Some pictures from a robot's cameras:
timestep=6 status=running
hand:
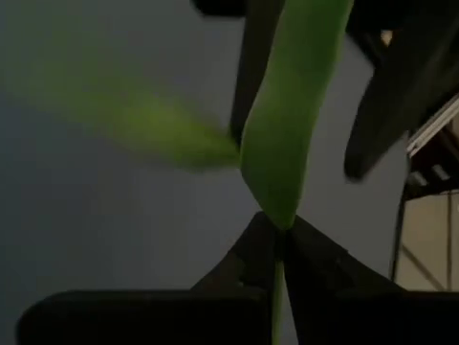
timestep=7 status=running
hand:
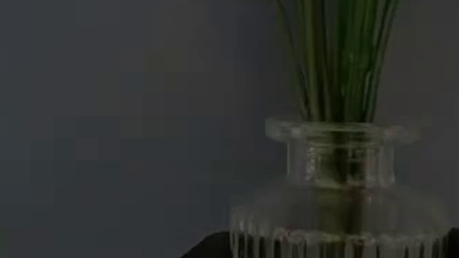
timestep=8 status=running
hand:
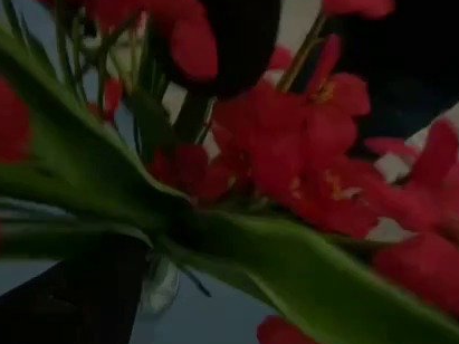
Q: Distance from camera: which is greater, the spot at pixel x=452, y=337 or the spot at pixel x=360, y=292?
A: The spot at pixel x=360, y=292
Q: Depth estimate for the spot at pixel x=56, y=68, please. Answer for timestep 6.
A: 9.5 in
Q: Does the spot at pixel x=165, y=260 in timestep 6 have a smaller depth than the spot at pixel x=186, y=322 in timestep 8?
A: Yes
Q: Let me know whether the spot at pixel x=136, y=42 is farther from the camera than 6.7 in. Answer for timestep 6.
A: Yes
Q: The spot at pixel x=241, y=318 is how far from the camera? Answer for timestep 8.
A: 14.8 in
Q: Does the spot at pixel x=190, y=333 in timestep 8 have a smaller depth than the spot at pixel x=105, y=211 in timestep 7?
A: No
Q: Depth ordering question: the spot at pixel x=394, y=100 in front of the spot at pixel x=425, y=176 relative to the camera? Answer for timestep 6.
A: Yes
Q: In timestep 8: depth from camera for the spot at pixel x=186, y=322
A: 13.9 in
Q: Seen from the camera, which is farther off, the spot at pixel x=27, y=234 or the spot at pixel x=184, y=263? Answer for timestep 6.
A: The spot at pixel x=184, y=263
